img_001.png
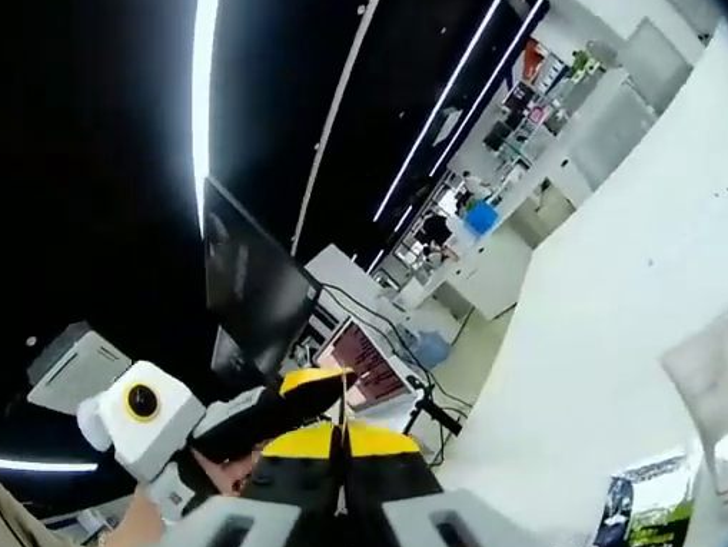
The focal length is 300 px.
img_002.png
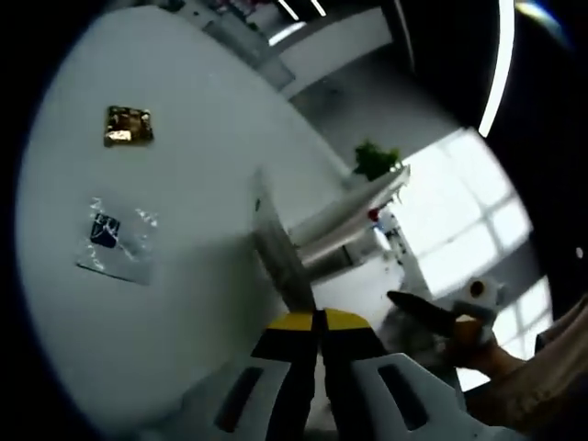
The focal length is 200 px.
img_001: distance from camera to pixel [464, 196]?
Approx. 5.22 meters

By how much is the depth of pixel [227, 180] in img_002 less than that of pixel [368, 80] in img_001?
2.50 meters

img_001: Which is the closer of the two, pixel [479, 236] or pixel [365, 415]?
Pixel [365, 415]

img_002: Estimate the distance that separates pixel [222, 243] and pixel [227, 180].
Approx. 0.09 meters

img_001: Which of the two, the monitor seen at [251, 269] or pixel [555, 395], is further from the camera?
The monitor seen at [251, 269]

